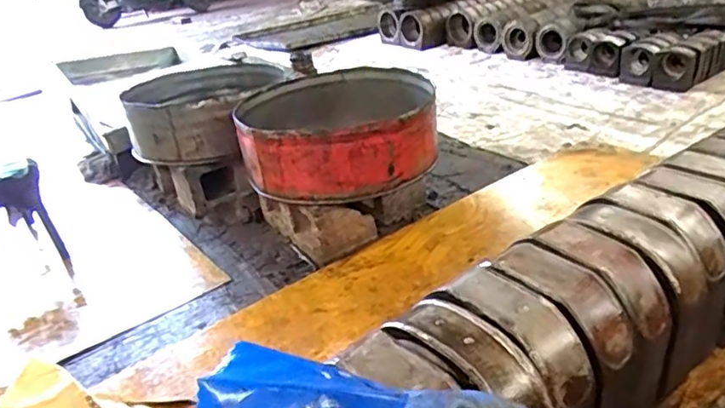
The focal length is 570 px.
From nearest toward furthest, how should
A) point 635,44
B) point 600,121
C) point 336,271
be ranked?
point 336,271 → point 600,121 → point 635,44

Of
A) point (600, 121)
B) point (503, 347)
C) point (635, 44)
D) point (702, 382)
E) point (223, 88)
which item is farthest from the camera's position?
point (635, 44)

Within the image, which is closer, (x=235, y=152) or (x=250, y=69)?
(x=235, y=152)

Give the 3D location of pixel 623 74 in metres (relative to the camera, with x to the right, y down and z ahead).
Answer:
(1.156, -0.574, 2.522)

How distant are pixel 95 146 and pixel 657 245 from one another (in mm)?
1941

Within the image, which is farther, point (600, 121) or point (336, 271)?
point (600, 121)

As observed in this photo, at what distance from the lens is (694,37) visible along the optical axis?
2.44 metres

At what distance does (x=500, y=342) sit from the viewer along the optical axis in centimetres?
78.0

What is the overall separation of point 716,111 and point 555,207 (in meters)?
1.01

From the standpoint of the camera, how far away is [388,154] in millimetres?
1388

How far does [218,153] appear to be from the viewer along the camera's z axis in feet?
5.56

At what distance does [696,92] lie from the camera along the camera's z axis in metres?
2.36

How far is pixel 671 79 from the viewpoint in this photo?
2386mm

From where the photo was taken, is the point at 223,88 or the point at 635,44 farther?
the point at 635,44

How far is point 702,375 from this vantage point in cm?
105.5

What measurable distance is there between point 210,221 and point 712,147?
1345 millimetres

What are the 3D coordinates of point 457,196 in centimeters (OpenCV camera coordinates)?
(29.7, -2.4, 178.7)

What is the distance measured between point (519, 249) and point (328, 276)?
23.40 inches

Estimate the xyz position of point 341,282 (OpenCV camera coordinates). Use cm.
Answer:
(-5.3, 19.4, 140.5)

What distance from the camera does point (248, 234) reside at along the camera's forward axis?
169.7cm

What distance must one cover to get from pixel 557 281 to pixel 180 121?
114.6 centimetres

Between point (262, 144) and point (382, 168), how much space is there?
0.30 m

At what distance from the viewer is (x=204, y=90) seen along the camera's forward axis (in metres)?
1.92
